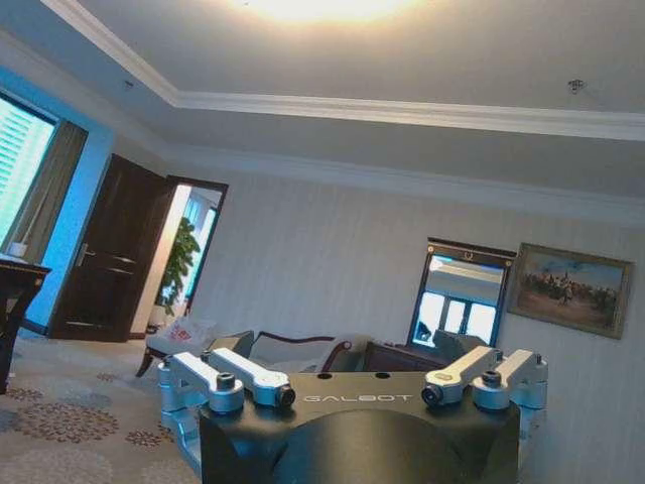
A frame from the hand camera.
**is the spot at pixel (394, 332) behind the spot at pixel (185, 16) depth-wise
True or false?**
true

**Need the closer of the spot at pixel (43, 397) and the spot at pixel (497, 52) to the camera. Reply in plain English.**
The spot at pixel (497, 52).

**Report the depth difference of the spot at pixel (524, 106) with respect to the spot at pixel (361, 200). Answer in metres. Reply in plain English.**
That's about -1.38 metres.

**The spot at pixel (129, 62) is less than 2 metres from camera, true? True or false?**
false

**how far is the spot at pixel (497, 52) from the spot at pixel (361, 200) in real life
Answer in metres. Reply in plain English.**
They're about 1.95 metres apart.

